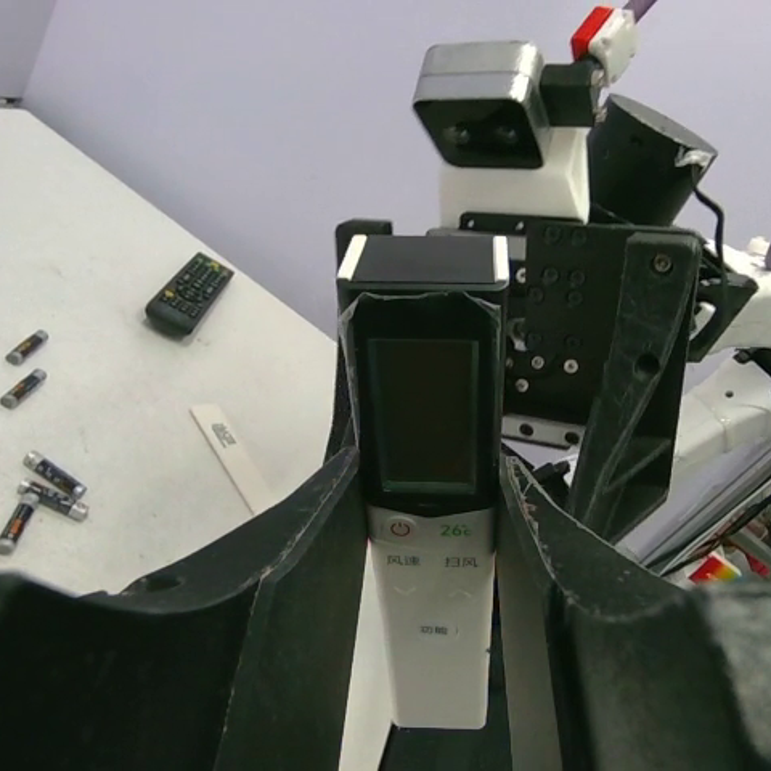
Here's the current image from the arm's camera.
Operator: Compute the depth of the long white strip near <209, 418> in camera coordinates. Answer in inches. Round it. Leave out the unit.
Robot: 22
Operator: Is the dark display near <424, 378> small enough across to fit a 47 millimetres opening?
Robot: Yes.
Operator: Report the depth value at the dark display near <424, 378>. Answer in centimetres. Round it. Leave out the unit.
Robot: 11
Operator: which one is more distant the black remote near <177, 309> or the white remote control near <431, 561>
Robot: black remote
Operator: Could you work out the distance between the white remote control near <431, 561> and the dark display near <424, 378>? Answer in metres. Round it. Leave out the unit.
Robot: 0.05
